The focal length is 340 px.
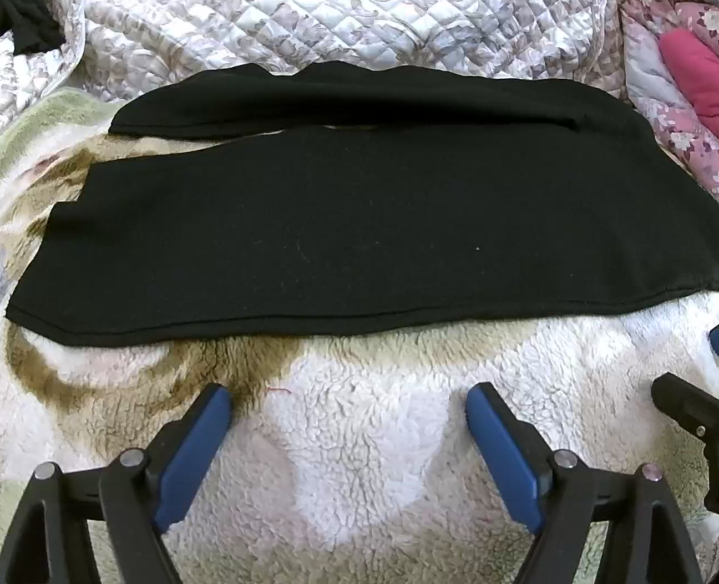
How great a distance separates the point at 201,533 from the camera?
0.079 metres

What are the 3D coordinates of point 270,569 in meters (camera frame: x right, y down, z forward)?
(-0.026, 0.083, 0.075)

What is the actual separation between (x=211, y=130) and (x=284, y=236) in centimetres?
15.2

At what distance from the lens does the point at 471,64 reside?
1.222ft

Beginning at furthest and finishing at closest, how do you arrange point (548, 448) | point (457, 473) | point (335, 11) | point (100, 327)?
point (335, 11)
point (100, 327)
point (457, 473)
point (548, 448)

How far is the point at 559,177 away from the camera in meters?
0.189

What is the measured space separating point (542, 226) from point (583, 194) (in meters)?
0.060

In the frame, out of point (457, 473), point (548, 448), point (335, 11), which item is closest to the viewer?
point (548, 448)

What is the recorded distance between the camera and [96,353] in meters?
0.122

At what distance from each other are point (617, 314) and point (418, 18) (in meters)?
0.400

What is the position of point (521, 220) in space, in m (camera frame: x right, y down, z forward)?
(0.086, -0.038, 0.163)

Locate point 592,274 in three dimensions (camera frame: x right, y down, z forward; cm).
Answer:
(11.7, -0.9, 14.2)

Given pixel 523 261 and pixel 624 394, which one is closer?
pixel 624 394

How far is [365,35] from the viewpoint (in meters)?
0.332

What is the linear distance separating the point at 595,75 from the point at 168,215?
0.631 metres

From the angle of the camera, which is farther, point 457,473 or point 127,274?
point 127,274

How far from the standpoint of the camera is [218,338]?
12.6 cm

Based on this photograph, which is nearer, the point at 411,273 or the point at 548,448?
the point at 548,448

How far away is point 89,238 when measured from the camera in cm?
15.3

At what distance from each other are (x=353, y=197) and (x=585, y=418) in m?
0.150

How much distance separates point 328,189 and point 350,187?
1.2 centimetres

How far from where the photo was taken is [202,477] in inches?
3.10

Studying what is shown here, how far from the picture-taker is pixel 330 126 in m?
0.243
